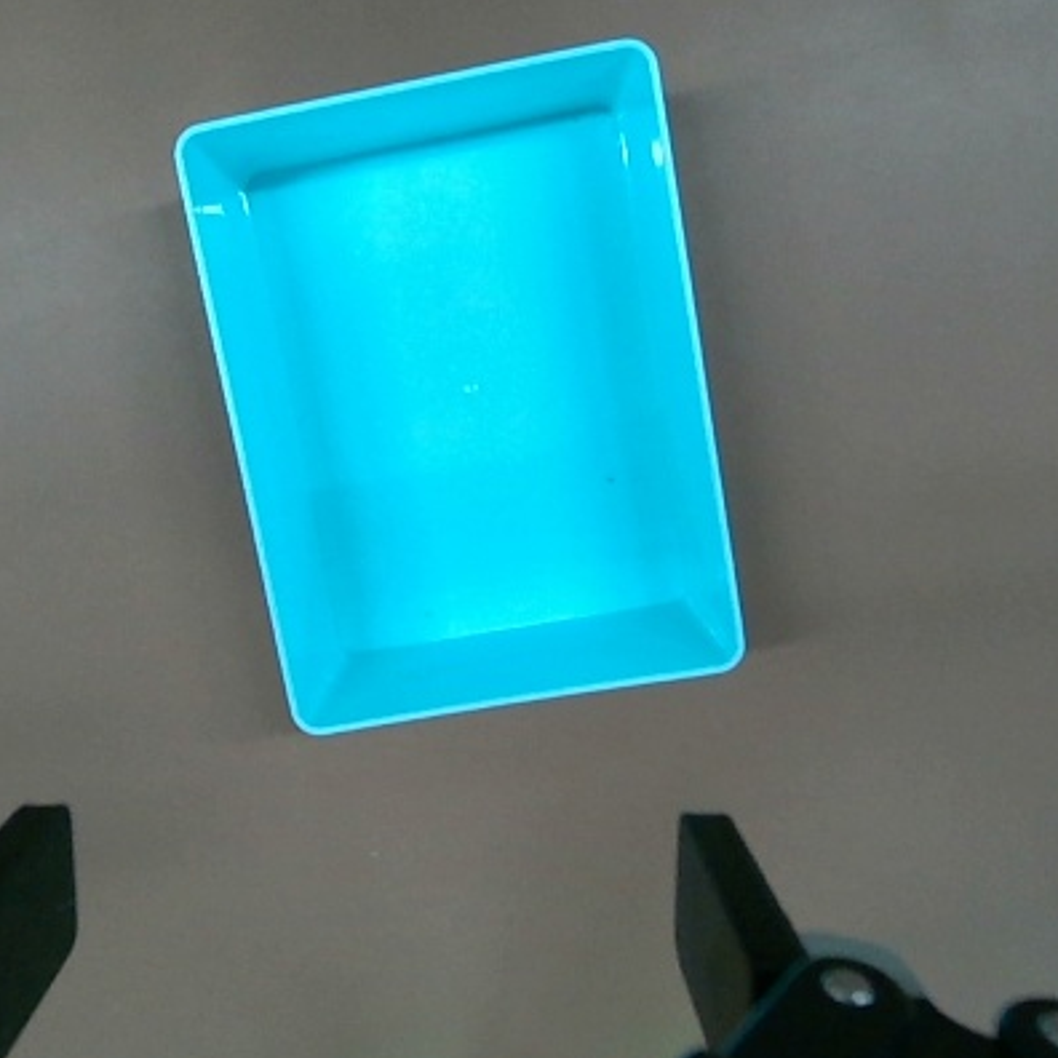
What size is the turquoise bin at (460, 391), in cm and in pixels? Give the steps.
Physical size ≈ 32.0 cm
Edges: (411, 83), (520, 701)
Size in pixels = sqrt((520 - 411)^2 + (701 - 83)^2) = 628 px
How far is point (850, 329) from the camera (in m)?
0.599
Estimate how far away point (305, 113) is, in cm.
50.4
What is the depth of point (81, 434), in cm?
62.8
